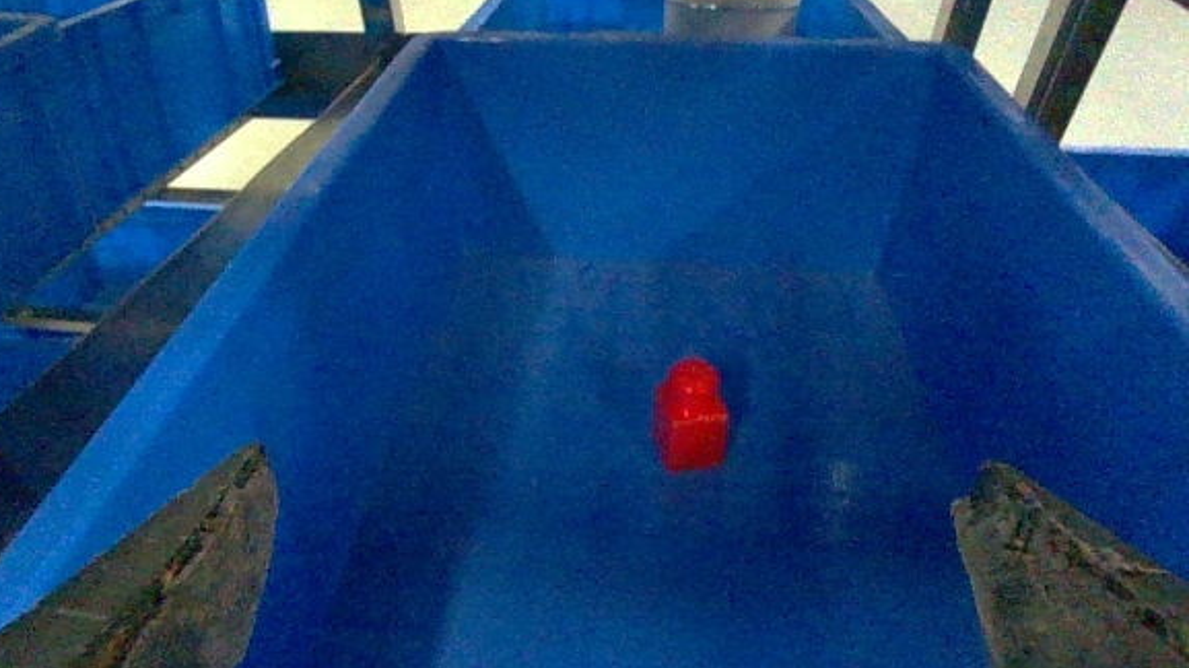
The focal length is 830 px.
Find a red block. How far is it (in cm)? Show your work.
Pixel: (691, 421)
Opposite edges: (656, 414), (728, 414)
Apparent size = 728 − 656 = 72 px
Real size ≈ 3.8 cm
Depth = focal length × real size ÷ apparent size = 830 × 3.8 ÷ 72 = 43.8 cm
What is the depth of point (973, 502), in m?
0.099
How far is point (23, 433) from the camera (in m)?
0.432
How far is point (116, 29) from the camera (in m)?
0.714
